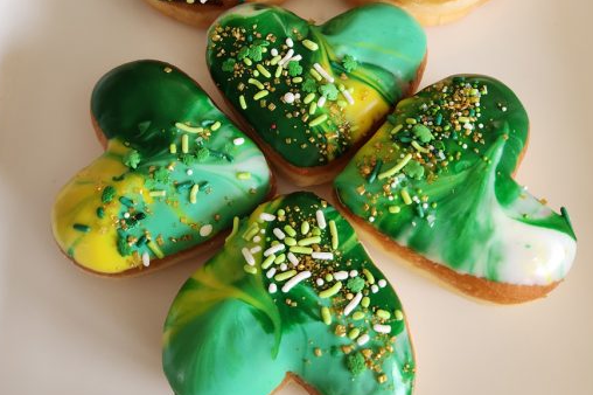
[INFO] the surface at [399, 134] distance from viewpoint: 16.1 inches
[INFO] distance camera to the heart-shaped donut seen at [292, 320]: 15.2 inches
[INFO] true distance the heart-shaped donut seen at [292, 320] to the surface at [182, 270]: 2.3 inches
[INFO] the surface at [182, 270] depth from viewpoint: 16.8 inches
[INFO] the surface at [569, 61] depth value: 17.8 inches
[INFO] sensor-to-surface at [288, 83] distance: 16.6 inches
